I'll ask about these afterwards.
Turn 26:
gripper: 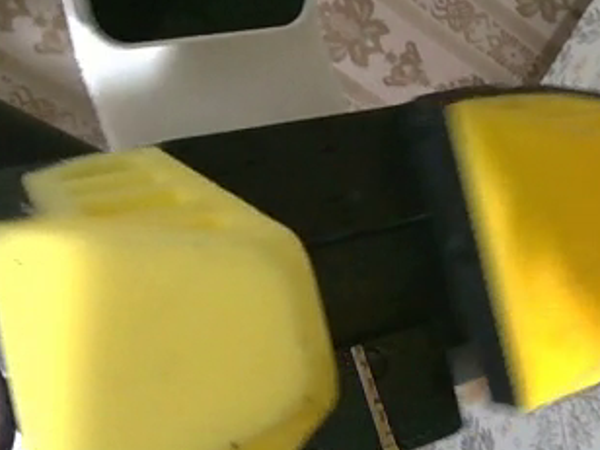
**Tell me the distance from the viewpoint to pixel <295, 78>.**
15.9 centimetres

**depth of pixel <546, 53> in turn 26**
74.1 centimetres

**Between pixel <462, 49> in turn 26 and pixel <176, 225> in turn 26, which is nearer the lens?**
Pixel <176, 225> in turn 26

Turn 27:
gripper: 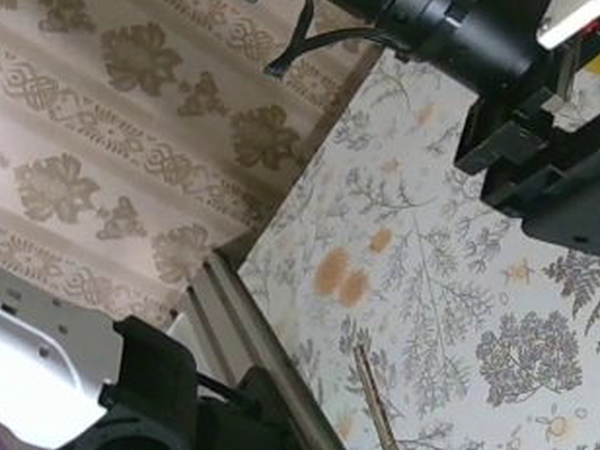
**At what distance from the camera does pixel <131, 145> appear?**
73.5 centimetres

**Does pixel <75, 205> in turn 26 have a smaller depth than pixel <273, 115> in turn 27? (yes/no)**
Yes

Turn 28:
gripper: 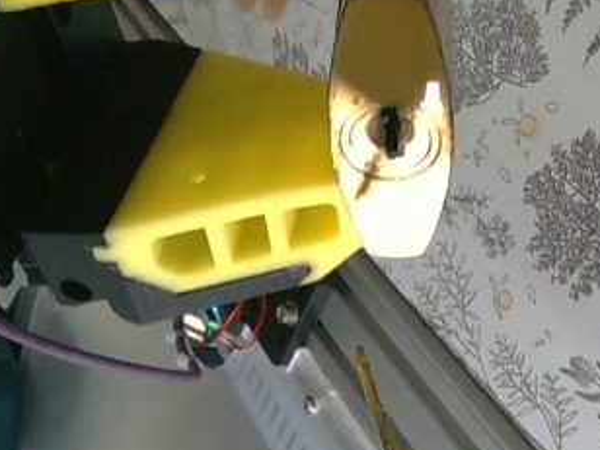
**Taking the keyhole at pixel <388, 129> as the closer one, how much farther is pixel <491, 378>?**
20.4 centimetres

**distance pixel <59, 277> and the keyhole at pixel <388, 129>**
7.4 centimetres

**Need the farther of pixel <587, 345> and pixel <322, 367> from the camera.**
Pixel <322, 367>

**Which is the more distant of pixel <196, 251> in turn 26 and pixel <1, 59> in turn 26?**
Pixel <1, 59> in turn 26

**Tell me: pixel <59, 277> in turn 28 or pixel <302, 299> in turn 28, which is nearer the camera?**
Pixel <59, 277> in turn 28

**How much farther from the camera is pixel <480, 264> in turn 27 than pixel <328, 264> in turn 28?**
29.4 centimetres

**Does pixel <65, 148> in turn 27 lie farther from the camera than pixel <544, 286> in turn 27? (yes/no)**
Yes

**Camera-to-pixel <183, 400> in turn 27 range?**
45.1 centimetres

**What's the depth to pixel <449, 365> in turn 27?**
42.6 centimetres

